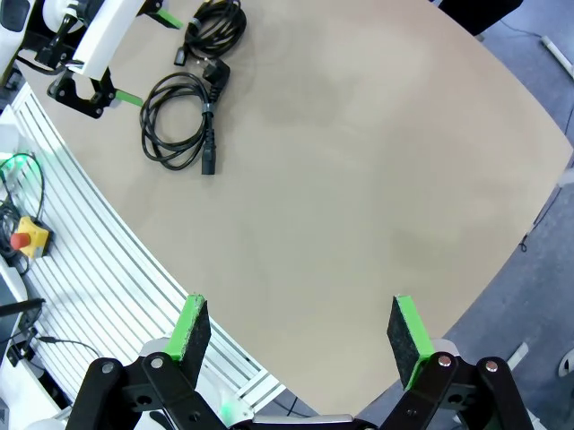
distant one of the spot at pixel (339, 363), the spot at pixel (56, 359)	spot at pixel (56, 359)
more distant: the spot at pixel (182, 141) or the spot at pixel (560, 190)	spot at pixel (560, 190)
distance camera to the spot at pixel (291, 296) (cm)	42.9
